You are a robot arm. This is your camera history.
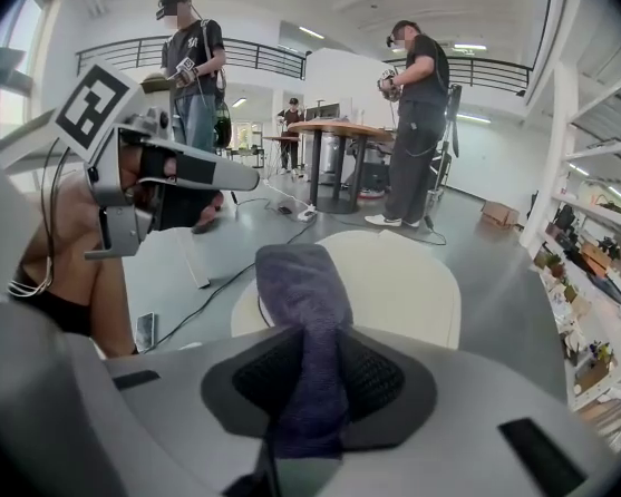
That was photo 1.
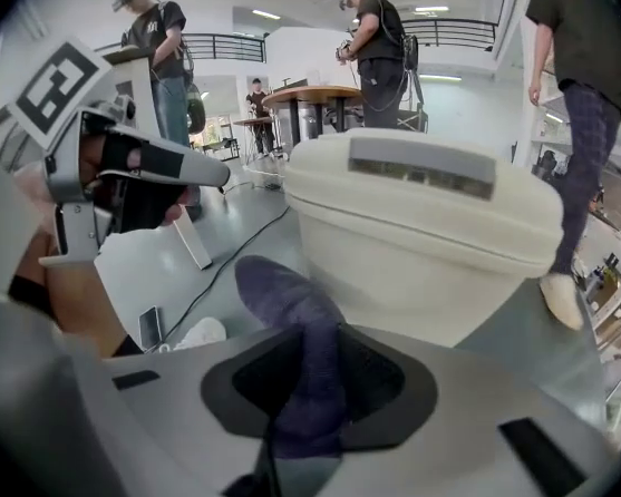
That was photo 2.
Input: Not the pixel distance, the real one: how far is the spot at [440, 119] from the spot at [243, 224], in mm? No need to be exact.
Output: 5819 mm
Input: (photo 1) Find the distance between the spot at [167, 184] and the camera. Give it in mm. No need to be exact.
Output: 133 mm
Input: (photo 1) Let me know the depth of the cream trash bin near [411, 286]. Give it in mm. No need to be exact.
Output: 171 mm
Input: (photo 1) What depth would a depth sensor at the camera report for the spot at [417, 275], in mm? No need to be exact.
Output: 188 mm
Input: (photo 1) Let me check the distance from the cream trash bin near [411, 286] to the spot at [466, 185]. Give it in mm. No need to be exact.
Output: 5806 mm
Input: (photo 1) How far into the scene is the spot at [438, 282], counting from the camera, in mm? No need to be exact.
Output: 177 mm
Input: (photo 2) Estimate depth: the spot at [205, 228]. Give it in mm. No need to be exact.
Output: 913 mm
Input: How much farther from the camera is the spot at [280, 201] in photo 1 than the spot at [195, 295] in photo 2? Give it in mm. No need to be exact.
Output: 1286 mm
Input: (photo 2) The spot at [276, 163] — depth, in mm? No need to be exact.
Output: 2451 mm
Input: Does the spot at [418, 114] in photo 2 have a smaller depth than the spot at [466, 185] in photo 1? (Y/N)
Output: Y
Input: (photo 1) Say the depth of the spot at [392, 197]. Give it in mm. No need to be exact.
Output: 1226 mm
